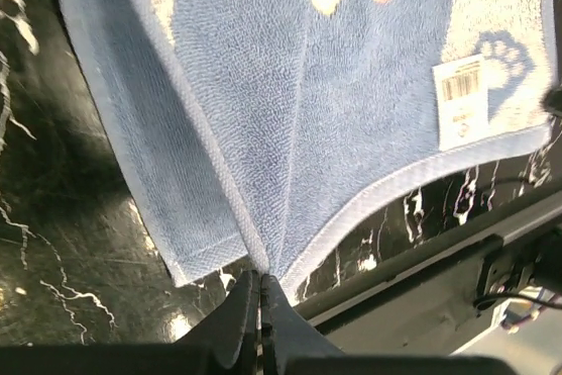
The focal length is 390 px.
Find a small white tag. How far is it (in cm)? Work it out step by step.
Position in the image: (462, 93)
Endpoints: (458, 59), (465, 144)
Span in the image = sqrt((465 - 458)**2 + (144 - 59)**2) = 85 px
Physical span ~ 4.6 cm
Depth = focal length * physical span / span in the image = 390 * 4.6 / 85 = 21.1 cm
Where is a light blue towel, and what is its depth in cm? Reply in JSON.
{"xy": [303, 88], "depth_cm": 16.5}
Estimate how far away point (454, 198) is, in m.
0.319
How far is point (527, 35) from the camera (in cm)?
21.7
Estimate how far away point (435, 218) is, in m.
0.316
